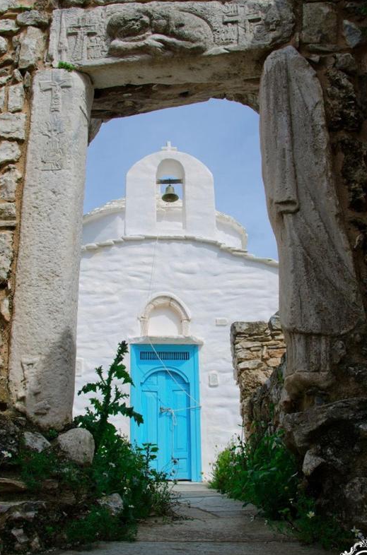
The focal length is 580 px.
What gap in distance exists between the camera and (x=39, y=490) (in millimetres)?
2285

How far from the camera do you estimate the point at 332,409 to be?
7.99 feet

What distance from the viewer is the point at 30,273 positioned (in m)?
3.12

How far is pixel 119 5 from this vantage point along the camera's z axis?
363 centimetres

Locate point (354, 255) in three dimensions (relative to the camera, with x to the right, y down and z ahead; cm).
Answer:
(89, -12, 303)

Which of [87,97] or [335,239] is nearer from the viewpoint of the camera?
[335,239]

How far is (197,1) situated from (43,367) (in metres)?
2.42

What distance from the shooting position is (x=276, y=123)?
3.28 meters

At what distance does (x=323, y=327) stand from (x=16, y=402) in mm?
1565

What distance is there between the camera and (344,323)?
2.86m

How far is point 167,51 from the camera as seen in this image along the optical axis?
3485 millimetres

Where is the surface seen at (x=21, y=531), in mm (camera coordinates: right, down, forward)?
(-580, 911, 2049)

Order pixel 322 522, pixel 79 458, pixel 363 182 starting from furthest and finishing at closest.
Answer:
pixel 363 182, pixel 79 458, pixel 322 522

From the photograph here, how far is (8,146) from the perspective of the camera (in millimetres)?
3460

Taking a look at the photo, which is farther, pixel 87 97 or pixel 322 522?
pixel 87 97

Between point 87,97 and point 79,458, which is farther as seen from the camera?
point 87,97

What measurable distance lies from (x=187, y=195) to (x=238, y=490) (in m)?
8.66

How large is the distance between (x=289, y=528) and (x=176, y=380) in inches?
300

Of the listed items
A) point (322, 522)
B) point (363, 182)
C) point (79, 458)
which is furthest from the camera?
point (363, 182)

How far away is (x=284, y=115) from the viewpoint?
3290 mm

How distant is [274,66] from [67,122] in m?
1.25

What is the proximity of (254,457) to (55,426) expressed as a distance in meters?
1.52

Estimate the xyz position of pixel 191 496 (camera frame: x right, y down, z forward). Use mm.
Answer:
(70, 1815, 4742)
